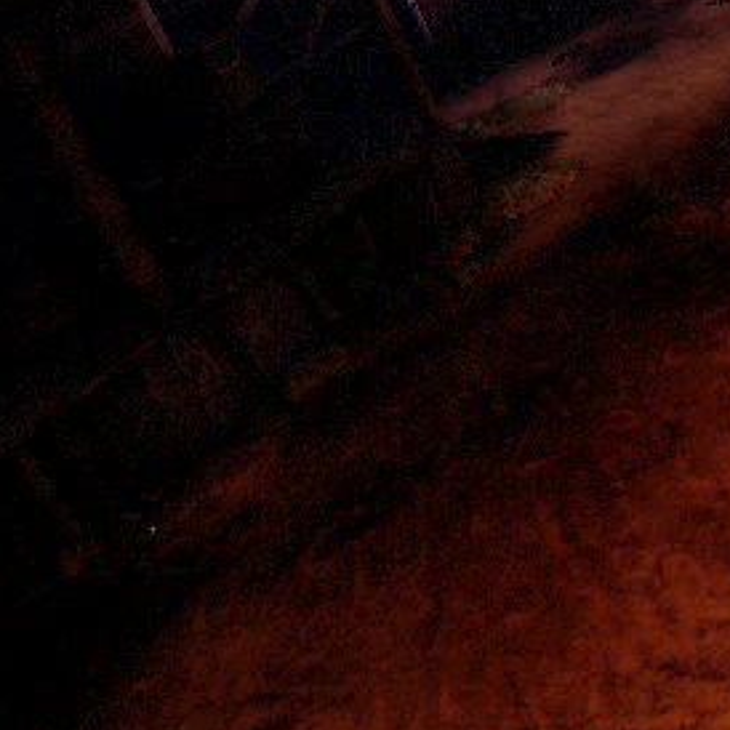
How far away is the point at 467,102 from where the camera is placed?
13759 mm

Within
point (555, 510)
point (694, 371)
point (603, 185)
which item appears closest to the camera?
point (555, 510)

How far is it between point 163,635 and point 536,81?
10.4 metres

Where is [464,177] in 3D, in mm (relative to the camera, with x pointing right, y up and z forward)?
(937, 1812, 7917)

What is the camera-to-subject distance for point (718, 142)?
23.0 ft

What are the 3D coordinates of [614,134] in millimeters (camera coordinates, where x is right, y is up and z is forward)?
(2525, 2382, 8511)

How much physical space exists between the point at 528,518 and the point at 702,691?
124cm

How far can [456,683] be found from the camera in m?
3.49

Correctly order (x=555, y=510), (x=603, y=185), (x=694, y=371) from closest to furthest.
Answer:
(x=555, y=510), (x=694, y=371), (x=603, y=185)

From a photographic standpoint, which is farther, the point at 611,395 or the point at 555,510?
the point at 611,395

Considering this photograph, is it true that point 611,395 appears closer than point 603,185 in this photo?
Yes

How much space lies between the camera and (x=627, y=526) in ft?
12.3

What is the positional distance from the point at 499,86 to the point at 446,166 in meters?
6.71

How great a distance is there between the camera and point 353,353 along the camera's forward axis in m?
6.83

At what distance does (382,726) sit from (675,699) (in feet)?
3.63

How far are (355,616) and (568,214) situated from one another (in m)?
4.28

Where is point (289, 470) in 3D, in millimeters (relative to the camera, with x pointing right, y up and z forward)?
(-500, -638, 5650)

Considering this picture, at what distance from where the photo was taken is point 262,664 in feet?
13.6

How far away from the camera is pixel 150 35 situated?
32.6 feet

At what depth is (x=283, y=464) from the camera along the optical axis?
5.75 m

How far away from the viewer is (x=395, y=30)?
7.36 meters

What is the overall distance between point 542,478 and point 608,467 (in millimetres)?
341

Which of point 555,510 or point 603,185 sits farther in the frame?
point 603,185
